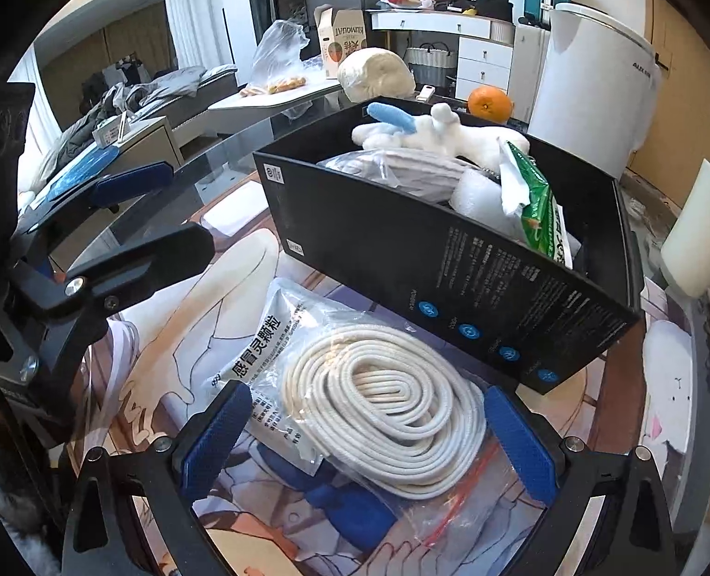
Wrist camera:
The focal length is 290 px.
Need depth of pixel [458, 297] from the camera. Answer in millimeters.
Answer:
107 mm, roughly.
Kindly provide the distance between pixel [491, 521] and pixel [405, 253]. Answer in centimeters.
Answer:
They're about 12.3 cm apart.
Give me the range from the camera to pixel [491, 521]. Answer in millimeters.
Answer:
That's 80 mm.
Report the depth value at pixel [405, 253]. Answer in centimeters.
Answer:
Maybe 11.0 cm.
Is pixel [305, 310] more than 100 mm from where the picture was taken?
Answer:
Yes.
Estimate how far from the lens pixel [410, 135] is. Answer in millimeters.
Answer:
150 mm.
